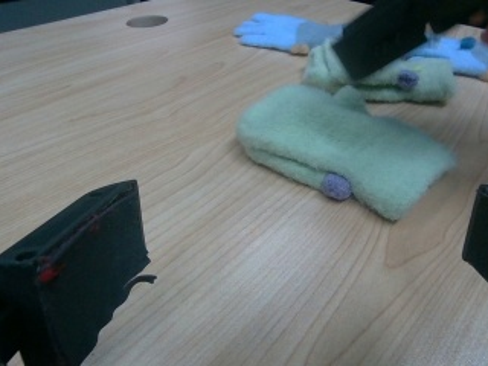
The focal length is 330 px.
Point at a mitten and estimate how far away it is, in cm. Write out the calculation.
Position in the image: (354, 154)
Edge pixels: (256, 102), (431, 186)
Size in the image = √((431 - 256)² + (186 - 102)²) = 194 px
Real size ≈ 10.8 cm
Distance = focal length · real size / size in the image = 330 · 10.8 / 194 = 18.4 cm
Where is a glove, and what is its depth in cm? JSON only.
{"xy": [287, 34], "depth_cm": 34.0}
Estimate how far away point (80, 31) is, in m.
0.382
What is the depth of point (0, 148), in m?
0.210
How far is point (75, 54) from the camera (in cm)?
32.9
